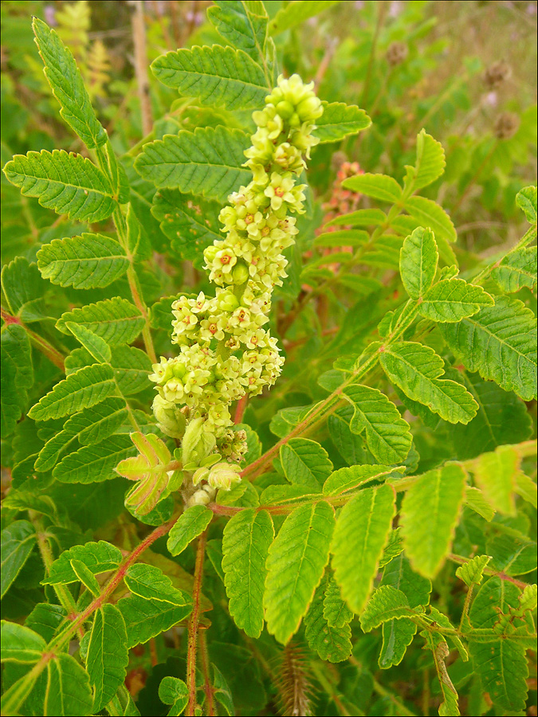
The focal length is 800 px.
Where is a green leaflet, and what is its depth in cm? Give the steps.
Pixel: (296, 567)
Edges: (276, 639), (316, 503)
Span in the image = √((316 - 276)² + (639 - 503)²) = 142 px
Real span ≈ 3.6 cm
Depth = focal length · real span / span in the image = 800 · 3.6 / 142 = 20.3 cm
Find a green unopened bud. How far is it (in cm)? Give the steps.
Pixel: (197, 442)
Edges: (194, 463), (201, 418)
Span in the image = √((201 - 194)² + (463 - 418)²) = 46 px
Real span ≈ 1.4 cm
Depth = focal length · real span / span in the image = 800 · 1.4 / 46 = 24.3 cm
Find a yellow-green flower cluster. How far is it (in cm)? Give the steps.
Pixel: (239, 282)
Edges: (194, 499), (300, 78)
Span in the image = √((300 - 194)² + (499 - 78)²) = 434 px
Real span ≈ 12.2 cm
Depth = focal length · real span / span in the image = 800 · 12.2 / 434 = 22.5 cm
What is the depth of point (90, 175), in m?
0.262
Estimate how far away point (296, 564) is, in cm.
20.5
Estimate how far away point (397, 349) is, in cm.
24.3
